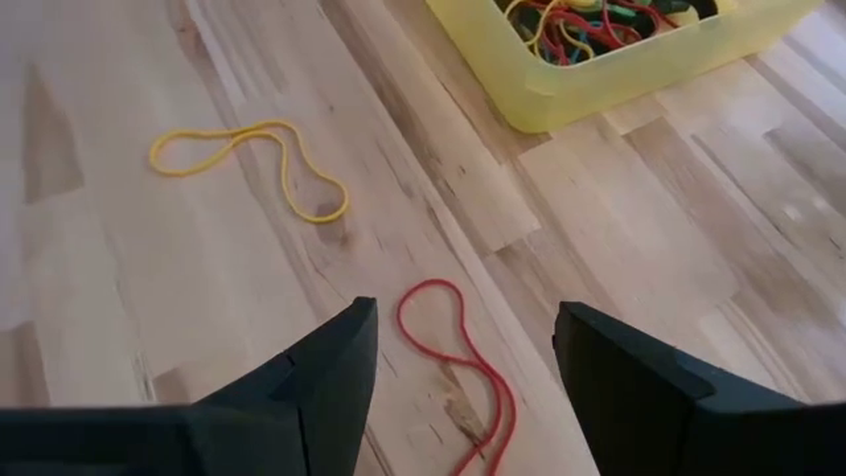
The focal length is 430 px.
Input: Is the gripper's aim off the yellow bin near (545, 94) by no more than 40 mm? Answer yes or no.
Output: No.
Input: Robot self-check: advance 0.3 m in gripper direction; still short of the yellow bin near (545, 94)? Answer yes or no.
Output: No.
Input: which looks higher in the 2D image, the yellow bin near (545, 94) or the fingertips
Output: The yellow bin near (545, 94).
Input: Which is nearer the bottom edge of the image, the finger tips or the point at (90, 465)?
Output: The point at (90, 465).
